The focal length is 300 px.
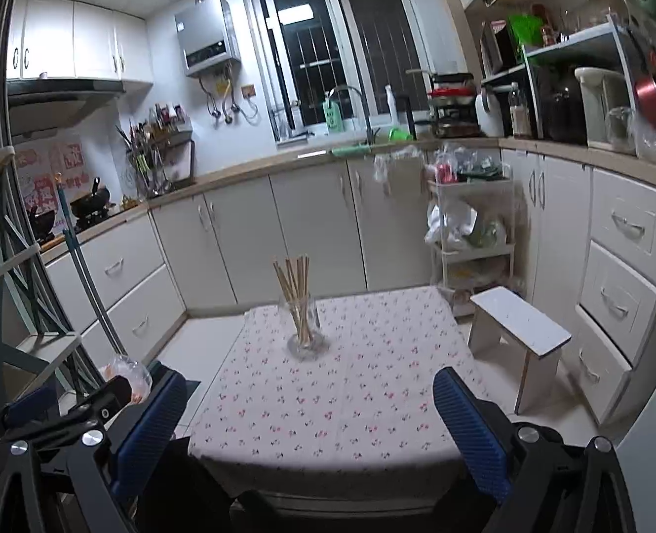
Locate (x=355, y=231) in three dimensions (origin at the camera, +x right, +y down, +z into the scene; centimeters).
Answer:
(13.6, -17.3, 148.3)

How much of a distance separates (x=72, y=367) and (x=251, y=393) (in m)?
0.39

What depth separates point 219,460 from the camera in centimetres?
39.7

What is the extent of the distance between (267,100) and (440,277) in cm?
152.2

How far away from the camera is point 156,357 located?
1.44 metres

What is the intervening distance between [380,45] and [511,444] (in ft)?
7.37

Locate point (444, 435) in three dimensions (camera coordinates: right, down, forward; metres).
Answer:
(0.179, 0.247, 0.377)

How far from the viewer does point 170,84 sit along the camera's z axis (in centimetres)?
169.7

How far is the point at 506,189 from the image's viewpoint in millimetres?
1084

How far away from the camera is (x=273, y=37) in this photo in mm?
1666

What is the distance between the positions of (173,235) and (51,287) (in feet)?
3.76

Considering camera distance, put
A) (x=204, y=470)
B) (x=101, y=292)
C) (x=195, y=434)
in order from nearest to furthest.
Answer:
(x=204, y=470) < (x=195, y=434) < (x=101, y=292)

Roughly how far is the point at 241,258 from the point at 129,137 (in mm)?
1336

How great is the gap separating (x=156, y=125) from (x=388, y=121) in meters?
1.57

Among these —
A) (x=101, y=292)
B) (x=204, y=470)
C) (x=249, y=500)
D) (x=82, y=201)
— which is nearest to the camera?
(x=204, y=470)

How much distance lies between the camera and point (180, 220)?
1542 mm

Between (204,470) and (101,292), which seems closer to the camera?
(204,470)

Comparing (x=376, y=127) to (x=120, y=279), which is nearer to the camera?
(x=120, y=279)

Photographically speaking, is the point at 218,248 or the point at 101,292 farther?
the point at 218,248

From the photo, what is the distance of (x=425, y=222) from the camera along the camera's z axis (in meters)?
1.40

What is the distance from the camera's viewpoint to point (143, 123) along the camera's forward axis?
174.6 centimetres

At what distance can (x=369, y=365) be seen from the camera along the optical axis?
1.874 ft

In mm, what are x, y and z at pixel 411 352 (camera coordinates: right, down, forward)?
(170, 171, 578)
